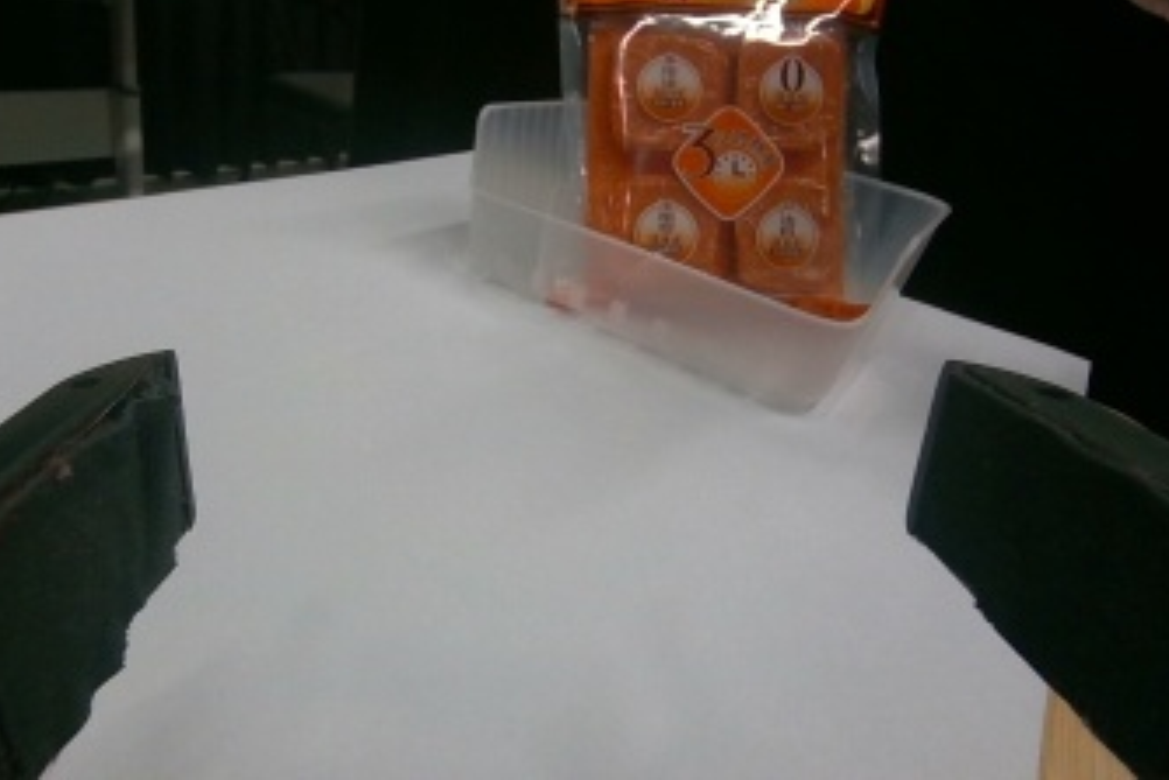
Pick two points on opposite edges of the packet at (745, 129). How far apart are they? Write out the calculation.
Physical span ≈ 15.3 cm
Edges: (582, 129), (876, 129)
Span in the image = 876 - 582 = 294 px
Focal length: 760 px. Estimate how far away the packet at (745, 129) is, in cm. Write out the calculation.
Distance from the camera = focal length · physical span / span in the image = 760 · 15.3 / 294 = 39.6 cm
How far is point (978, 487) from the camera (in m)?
0.08
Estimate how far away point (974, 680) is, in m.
0.23
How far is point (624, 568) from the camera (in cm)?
25.1
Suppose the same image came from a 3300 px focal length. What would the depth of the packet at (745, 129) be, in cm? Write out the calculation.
Distance from the camera = focal length · physical span / span in the image = 3300 · 15.3 / 294 = 171.7 cm
